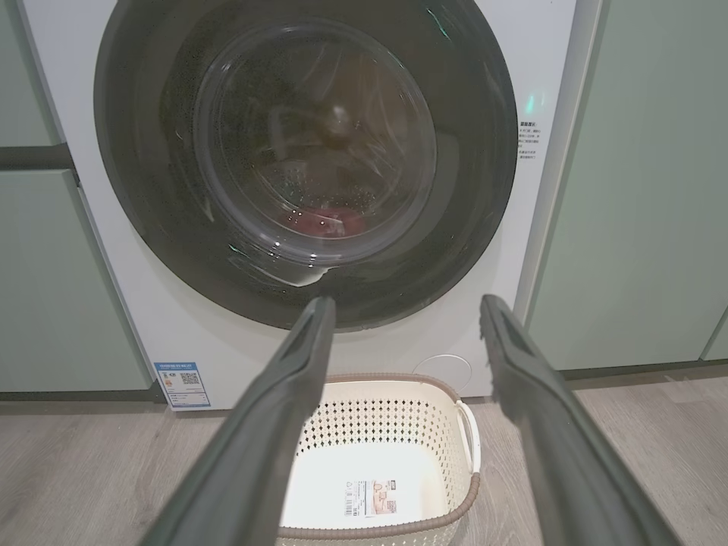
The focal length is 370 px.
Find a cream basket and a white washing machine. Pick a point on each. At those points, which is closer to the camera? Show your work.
Cream basket: pixel (390, 427), depth ≈ 63.9 cm
White washing machine: pixel (306, 135), depth ≈ 47.8 cm
Comparison: 47.8 < 63.9
Closer to the camera: white washing machine
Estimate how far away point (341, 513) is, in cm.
55.0
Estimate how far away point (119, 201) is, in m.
0.435
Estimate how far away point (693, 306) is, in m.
0.693
